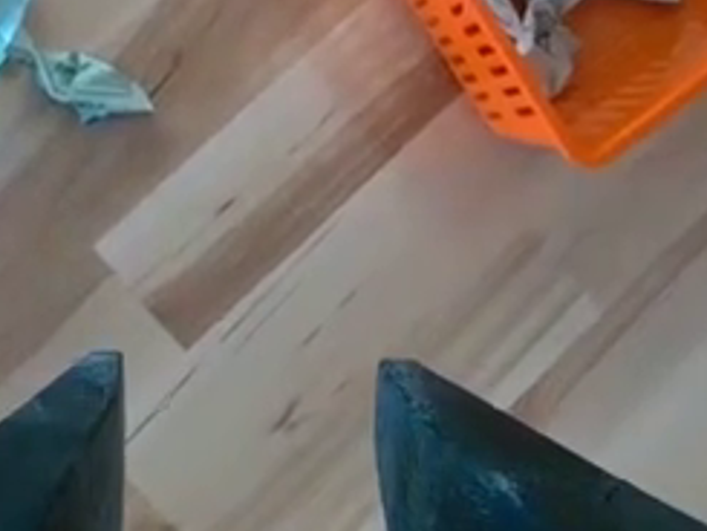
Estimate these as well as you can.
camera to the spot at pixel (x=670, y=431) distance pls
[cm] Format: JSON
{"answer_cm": 34.6}

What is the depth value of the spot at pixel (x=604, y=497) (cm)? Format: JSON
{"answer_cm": 7.8}

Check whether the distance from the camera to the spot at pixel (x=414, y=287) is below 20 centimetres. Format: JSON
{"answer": false}

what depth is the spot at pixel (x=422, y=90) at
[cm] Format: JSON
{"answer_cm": 31.5}

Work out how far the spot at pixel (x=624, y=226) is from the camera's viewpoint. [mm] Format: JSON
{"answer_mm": 340}

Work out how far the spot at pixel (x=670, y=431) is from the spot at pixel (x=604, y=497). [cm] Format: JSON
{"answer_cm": 28.5}

